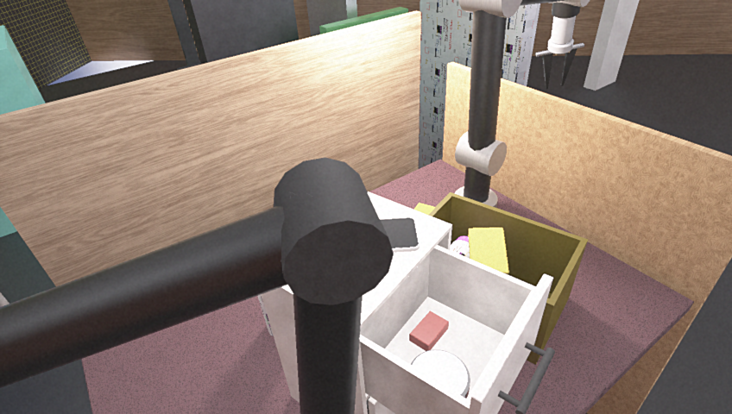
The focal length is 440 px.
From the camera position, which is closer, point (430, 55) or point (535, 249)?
point (535, 249)

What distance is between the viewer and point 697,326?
5.267 feet

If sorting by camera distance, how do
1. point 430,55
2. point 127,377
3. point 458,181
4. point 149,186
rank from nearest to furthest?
point 127,377
point 149,186
point 458,181
point 430,55

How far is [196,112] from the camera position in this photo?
1029 millimetres

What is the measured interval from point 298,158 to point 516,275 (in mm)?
669

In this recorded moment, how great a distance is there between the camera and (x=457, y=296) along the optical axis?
70.9 centimetres

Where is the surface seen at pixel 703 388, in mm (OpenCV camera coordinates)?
(1094, 588, 1417)

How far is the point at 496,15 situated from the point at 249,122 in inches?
24.91

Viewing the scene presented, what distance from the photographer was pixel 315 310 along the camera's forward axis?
0.294 metres

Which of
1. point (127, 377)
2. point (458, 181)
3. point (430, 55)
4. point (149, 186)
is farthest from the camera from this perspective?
point (430, 55)

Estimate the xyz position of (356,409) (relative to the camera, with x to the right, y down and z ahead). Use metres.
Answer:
(-0.013, 0.296, 0.641)

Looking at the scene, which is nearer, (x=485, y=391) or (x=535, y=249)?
(x=485, y=391)

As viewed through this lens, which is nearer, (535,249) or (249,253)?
(249,253)

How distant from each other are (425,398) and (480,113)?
69.9 centimetres

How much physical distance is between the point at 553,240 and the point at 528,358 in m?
0.239

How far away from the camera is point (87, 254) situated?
3.398 ft

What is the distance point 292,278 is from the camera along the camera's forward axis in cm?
25.2

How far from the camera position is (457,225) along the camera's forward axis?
3.377ft

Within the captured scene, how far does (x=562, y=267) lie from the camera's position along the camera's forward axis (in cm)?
91.1

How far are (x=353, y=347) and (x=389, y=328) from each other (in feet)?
1.151

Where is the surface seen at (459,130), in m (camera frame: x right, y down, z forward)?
(0.289, -0.236, 1.351)

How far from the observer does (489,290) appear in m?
0.657

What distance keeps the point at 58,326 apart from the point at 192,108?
84.2cm
